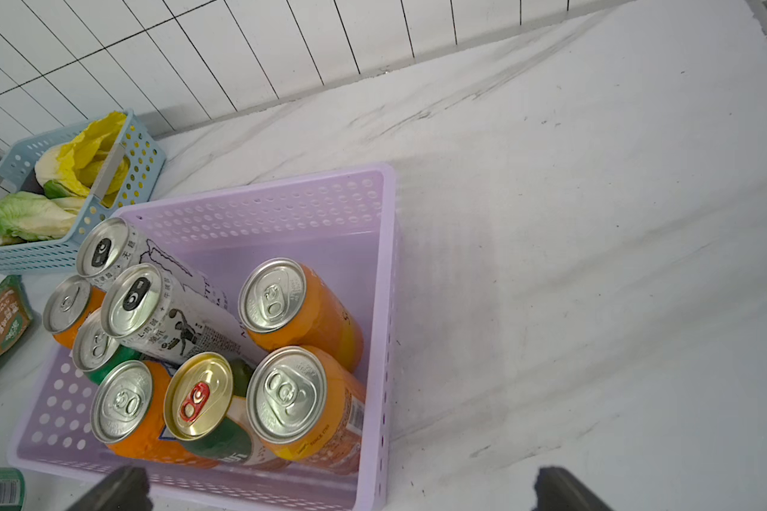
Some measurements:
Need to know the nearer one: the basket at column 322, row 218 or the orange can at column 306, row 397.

The orange can.

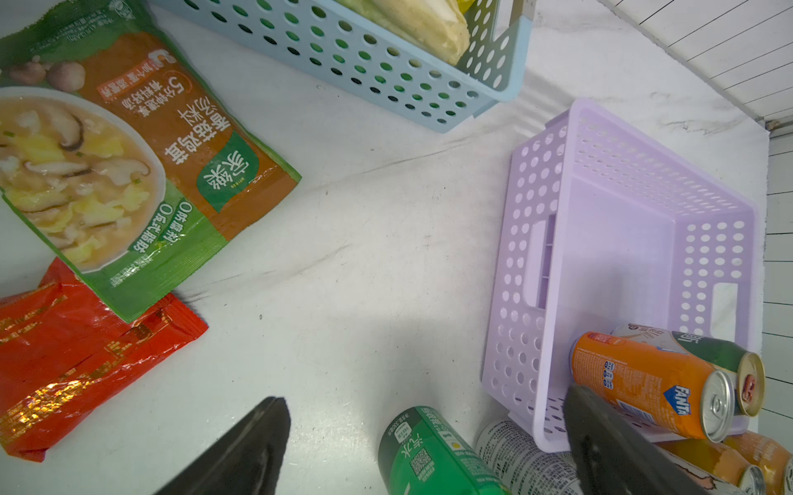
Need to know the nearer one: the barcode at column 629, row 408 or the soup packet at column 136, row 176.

The soup packet.

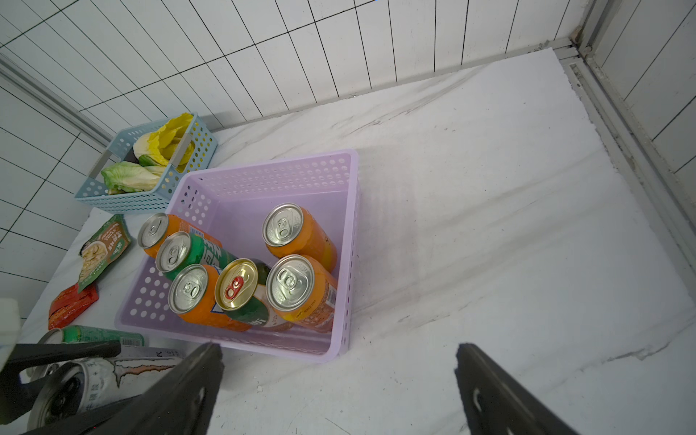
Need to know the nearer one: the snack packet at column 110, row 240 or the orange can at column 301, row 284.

The orange can.

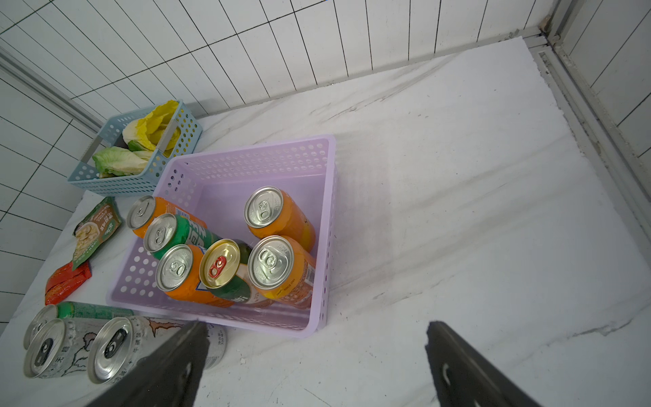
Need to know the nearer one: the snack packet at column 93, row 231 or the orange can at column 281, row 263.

The orange can.

